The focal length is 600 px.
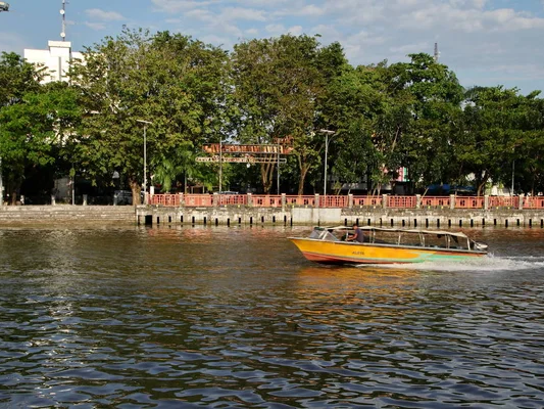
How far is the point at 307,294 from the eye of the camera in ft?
65.0

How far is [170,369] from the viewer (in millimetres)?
11799

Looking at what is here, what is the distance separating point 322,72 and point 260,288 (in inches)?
1954

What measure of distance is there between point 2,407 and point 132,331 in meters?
4.98

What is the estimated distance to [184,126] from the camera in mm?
59470

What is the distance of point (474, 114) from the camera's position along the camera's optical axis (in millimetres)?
62171

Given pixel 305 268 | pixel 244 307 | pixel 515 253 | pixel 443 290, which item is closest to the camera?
pixel 244 307

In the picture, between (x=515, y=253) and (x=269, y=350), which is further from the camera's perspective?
(x=515, y=253)

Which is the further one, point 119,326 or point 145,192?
point 145,192

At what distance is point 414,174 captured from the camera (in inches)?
2375

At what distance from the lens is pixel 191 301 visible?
18.6m

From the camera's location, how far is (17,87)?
59972 mm

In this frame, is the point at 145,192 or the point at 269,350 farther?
the point at 145,192

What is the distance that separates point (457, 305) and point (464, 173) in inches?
1884

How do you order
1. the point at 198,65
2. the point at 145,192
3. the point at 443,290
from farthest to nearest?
1. the point at 198,65
2. the point at 145,192
3. the point at 443,290

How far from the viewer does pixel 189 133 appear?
59.0 metres

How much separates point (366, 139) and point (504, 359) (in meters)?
48.5

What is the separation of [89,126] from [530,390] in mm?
54124

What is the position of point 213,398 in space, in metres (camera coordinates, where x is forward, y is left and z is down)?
(10.33, 1.00, 3.33)

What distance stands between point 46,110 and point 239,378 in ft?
169

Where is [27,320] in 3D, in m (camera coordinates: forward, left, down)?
(15.87, 6.49, 3.07)

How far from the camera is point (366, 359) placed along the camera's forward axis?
1265cm

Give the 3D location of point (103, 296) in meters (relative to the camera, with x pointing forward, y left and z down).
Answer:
(19.38, 5.44, 2.95)
